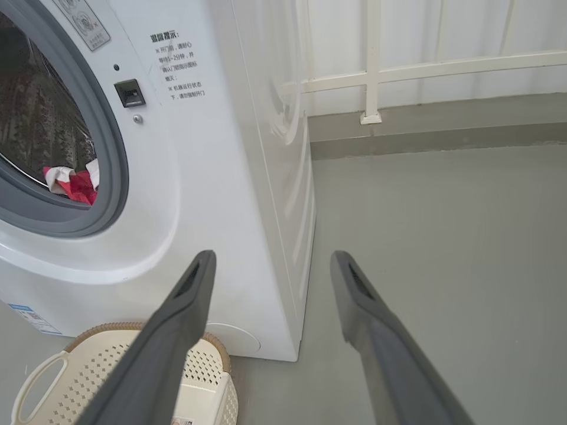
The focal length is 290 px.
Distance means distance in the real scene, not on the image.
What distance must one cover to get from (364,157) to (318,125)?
22.7 centimetres

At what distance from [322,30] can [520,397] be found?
107.7 centimetres

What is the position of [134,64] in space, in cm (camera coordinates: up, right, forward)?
(12.4, -12.4, 23.3)

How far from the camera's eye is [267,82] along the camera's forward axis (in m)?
0.320

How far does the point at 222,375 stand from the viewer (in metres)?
0.359

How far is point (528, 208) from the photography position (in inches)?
28.56

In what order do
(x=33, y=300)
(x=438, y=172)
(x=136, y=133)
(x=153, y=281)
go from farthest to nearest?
1. (x=438, y=172)
2. (x=33, y=300)
3. (x=153, y=281)
4. (x=136, y=133)

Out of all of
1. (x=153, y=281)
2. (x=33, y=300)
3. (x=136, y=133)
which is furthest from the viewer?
(x=33, y=300)

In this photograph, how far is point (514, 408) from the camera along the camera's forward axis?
1.336 feet

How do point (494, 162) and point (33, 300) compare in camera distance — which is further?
point (494, 162)

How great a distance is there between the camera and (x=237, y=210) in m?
0.294

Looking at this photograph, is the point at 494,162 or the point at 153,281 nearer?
the point at 153,281

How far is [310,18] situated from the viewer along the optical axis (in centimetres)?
98.0

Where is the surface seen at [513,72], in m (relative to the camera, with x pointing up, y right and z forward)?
(0.500, 0.819, 1.060)

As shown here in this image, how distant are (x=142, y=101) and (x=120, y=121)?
39 millimetres

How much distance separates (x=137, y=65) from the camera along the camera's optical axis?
9.20 inches

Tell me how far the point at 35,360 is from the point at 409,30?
141.3cm

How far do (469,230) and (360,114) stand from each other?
0.631m

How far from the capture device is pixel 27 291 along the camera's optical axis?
1.584ft

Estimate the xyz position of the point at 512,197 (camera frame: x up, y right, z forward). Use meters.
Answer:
(0.038, 0.585, 0.767)

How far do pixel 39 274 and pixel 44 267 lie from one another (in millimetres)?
14

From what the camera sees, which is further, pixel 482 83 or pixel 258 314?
pixel 482 83

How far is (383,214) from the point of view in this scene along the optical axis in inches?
31.29
